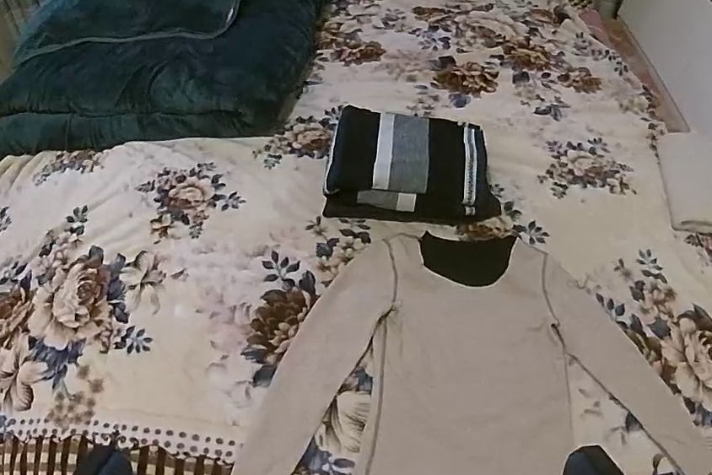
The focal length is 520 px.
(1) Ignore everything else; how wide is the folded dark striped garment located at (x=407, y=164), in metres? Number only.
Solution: 0.283
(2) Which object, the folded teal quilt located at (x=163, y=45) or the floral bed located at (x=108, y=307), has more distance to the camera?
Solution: folded teal quilt
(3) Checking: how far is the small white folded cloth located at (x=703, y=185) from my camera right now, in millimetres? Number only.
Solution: 890
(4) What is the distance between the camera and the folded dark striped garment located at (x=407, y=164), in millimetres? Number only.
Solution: 878
